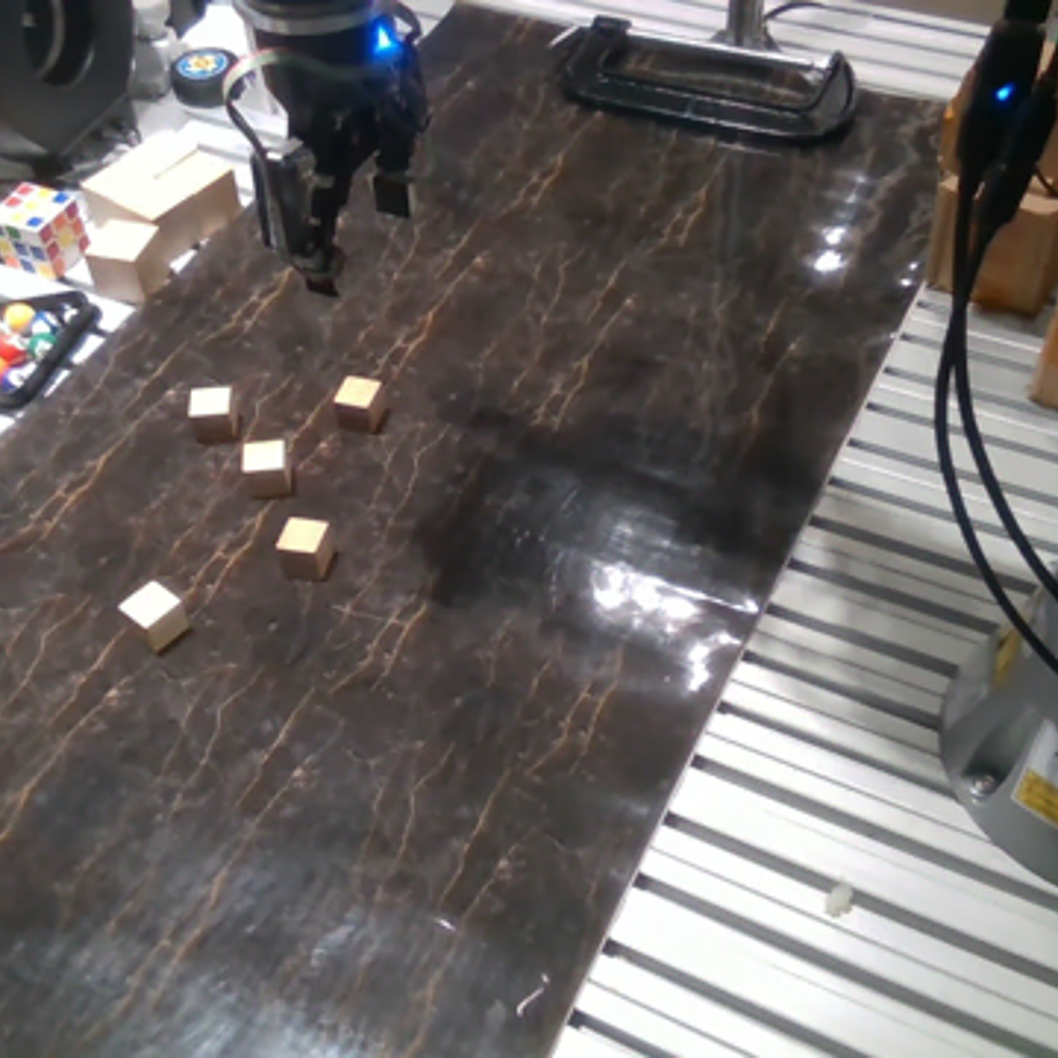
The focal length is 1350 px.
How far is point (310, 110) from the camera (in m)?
0.727
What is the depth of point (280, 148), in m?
0.732
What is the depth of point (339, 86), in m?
0.717
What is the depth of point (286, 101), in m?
0.730
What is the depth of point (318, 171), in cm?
76.7
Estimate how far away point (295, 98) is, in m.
0.725
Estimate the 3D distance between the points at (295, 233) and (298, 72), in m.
0.085
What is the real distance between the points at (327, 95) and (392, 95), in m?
0.107
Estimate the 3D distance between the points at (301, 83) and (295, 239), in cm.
8.3
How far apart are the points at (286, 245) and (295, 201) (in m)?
0.029
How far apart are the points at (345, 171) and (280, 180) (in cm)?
4.9
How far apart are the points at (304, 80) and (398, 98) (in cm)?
11.4
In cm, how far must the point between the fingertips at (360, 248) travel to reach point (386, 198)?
4.4
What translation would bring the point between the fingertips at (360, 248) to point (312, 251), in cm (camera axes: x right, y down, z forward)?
-1.9, 1.4, -6.0
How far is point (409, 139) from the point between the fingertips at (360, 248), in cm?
7.3
